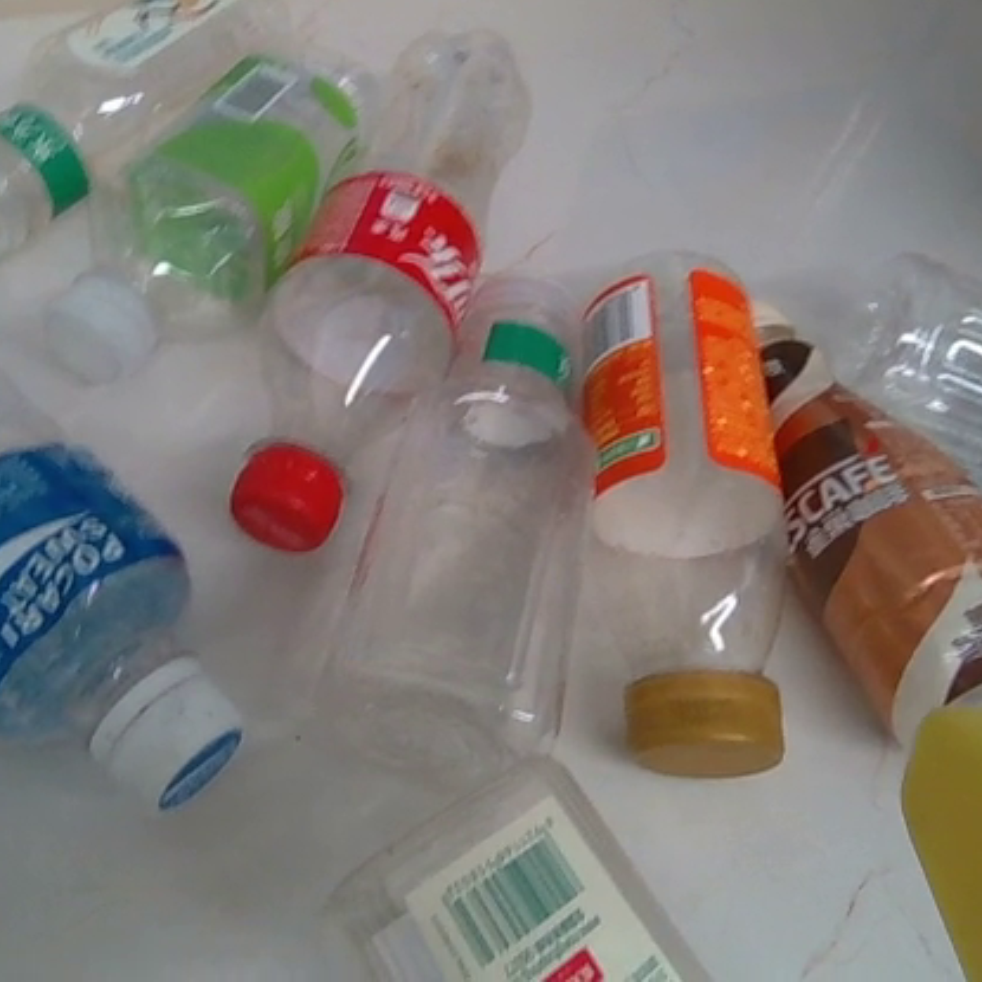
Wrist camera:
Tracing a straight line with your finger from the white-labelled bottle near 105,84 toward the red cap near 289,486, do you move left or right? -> right
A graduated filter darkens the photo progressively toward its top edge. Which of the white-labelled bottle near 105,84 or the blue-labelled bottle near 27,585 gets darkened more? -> the white-labelled bottle
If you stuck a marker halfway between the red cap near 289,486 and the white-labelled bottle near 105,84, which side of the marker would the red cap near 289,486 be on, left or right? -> right
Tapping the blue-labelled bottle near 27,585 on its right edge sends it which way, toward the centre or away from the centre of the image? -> away from the centre
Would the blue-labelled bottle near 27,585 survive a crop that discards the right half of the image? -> yes
